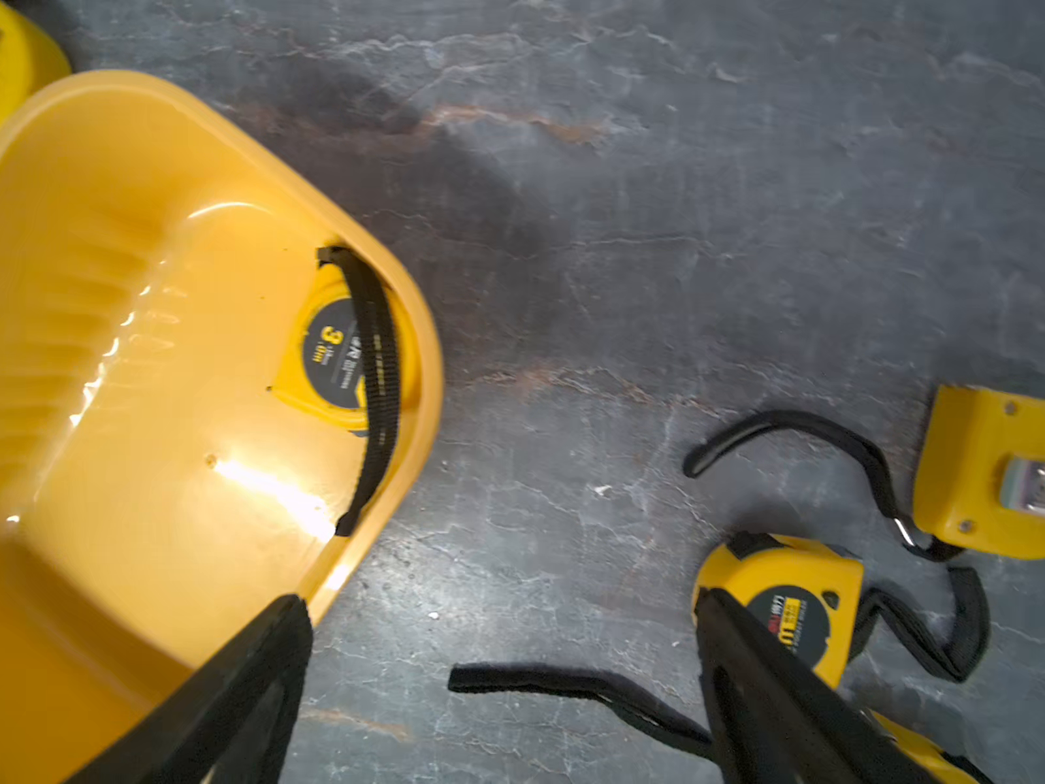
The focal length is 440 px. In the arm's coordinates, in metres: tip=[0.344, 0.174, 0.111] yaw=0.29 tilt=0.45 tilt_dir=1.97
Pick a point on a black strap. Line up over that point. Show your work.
Black strap: at (383, 379)
Going straight down, the gripper lands at: (512, 498)
Gap right in the image ≈ -0.045 m
Gap up in the image ≈ 0.050 m
Image right, in the arm's axes = (cos(yaw), sin(yaw)) = (cos(0.29), sin(0.29)) = (0.958, 0.286)
Image up, in the arm's axes = (-sin(yaw), cos(yaw)) = (-0.286, 0.958)
Move = gap right × image right + gap up × image up = -0.045 × (0.958, 0.286) + 0.050 × (-0.286, 0.958) = (-0.057, 0.035) m
Target = tip + move = (0.344, 0.174) + (-0.057, 0.035) = (0.287, 0.209) m
Distance to move = √((-0.057)² + 0.035²) = 0.067 m
Lined up to begin with (within 0.02 m)? 0.067 ≥ 0.02, so no
